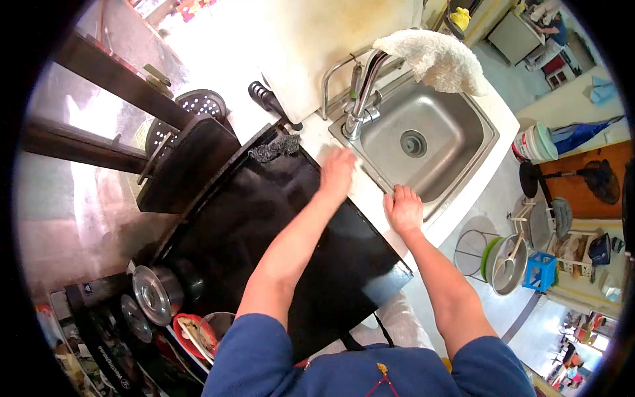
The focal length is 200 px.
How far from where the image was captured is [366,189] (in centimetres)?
50.7

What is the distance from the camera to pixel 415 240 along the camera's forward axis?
42.9cm

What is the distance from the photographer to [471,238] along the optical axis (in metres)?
1.304

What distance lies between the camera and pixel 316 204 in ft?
1.332

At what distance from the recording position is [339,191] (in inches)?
17.37

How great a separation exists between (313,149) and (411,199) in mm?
281

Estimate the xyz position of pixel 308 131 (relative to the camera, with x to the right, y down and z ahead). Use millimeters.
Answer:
(-55, -203, 513)

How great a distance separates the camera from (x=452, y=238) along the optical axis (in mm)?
1221

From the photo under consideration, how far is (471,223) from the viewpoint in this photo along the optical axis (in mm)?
1273

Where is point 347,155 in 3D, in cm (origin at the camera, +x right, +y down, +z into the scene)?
(4.3, -11.6, 44.7)

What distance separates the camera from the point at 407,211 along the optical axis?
0.468m

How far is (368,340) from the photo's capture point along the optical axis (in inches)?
17.98

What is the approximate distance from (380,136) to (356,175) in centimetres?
25.3

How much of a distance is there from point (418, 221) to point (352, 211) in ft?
0.563

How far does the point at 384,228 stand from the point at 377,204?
65 mm

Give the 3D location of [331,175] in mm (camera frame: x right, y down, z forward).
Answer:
(7, -70, 443)
